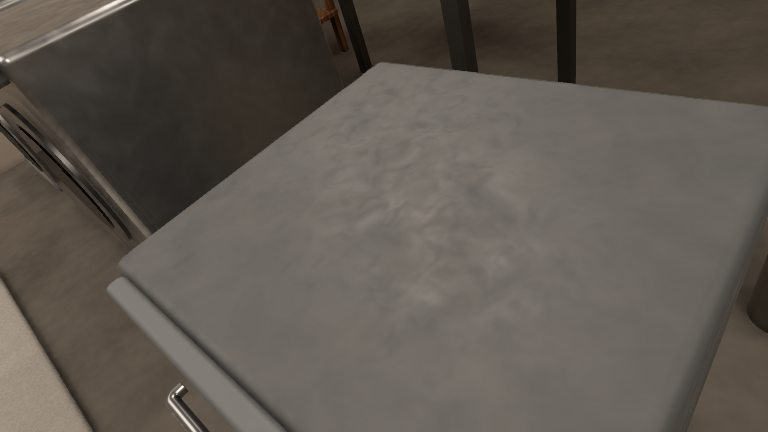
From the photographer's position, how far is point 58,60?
2.843 ft

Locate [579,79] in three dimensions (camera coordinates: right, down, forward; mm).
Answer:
(793, -554, 1887)

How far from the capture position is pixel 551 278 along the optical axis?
36.6 cm

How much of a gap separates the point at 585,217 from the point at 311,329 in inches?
9.99

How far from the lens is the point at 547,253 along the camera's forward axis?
385 mm

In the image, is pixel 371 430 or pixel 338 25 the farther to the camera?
pixel 338 25

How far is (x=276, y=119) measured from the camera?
125.4 cm

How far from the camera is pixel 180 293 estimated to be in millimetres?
470

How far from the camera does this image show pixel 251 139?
1216mm

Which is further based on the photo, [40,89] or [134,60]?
[134,60]

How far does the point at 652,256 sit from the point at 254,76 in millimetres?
1044

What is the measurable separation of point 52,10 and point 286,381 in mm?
1109

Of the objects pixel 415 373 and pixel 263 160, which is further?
pixel 263 160

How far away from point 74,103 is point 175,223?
536 mm

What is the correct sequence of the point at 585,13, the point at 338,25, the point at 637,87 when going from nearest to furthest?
the point at 637,87
the point at 585,13
the point at 338,25

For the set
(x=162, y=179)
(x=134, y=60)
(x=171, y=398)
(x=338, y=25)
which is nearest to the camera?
(x=171, y=398)

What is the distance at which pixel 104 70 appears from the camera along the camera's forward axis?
0.926 metres

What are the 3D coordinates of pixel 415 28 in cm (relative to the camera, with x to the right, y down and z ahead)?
(18.6, -111.0, 275.3)

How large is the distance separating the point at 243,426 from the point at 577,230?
30.8cm

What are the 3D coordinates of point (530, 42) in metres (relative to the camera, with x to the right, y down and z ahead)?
(0.704, -0.834, 2.236)

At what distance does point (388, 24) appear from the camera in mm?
2920

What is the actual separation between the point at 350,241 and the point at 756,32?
6.964 ft

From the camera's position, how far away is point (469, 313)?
36.2 cm
